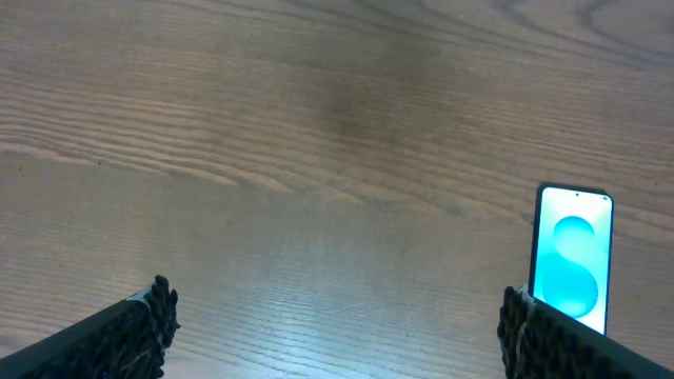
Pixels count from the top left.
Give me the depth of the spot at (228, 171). approx. 37cm
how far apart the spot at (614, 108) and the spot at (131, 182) approx. 53cm
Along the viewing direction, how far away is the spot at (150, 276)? approx. 35cm
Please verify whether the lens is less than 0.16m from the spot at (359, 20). no
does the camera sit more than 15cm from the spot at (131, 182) yes
